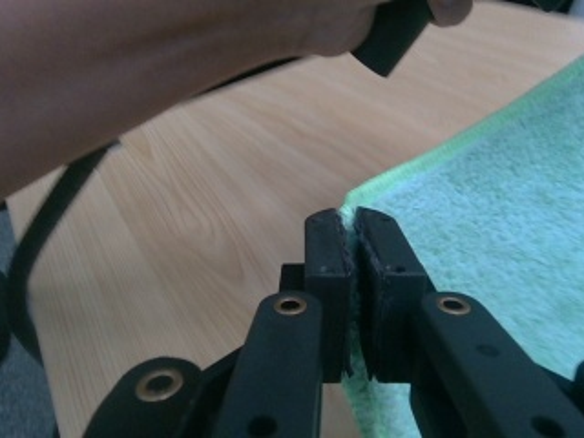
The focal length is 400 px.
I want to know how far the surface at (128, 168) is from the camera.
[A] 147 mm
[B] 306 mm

[B]

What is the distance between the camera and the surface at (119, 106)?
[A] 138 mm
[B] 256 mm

[A]

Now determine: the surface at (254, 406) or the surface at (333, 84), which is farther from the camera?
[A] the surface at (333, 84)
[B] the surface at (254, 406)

[A]

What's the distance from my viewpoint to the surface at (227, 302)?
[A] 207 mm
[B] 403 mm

[A]

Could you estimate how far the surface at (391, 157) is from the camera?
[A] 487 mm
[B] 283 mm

[B]

